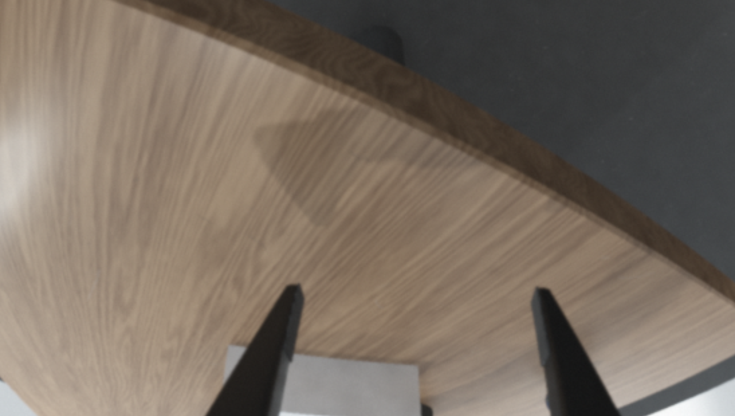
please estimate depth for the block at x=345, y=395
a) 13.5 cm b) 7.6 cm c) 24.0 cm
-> c
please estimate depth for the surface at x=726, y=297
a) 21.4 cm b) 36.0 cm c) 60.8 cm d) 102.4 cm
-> a
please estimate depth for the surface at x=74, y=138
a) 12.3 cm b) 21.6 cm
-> a
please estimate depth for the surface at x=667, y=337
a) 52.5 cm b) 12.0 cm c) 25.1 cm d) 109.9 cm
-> c
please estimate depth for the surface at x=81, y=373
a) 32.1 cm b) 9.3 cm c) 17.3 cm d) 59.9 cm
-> a
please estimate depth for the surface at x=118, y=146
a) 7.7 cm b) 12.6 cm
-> b
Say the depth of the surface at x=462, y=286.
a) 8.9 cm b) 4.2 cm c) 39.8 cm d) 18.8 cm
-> d
